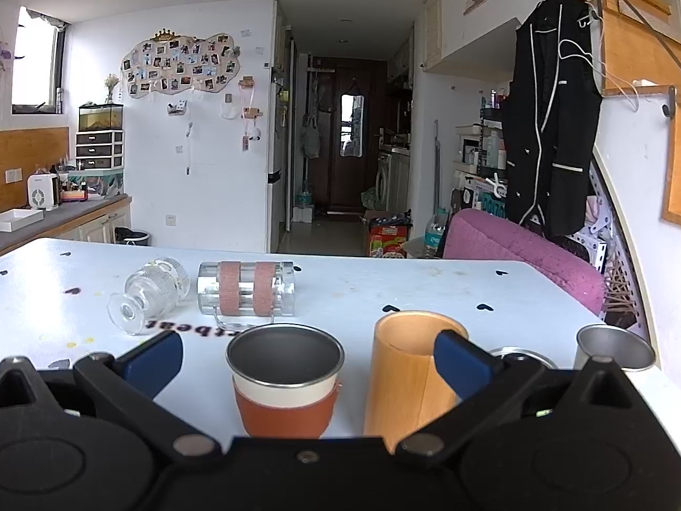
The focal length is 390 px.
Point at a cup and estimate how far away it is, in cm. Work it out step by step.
Location: (283, 366)
Endpoints: (232, 378), (338, 383)
Span in the image = √((338 - 232)² + (383 - 378)²) = 106 px
True span ≈ 7.0 cm
Distance = focal length · true span / span in the image = 390 · 7.0 / 106 = 25.8 cm
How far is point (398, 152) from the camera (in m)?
3.52
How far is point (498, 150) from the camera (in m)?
1.55
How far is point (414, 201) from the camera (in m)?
2.69
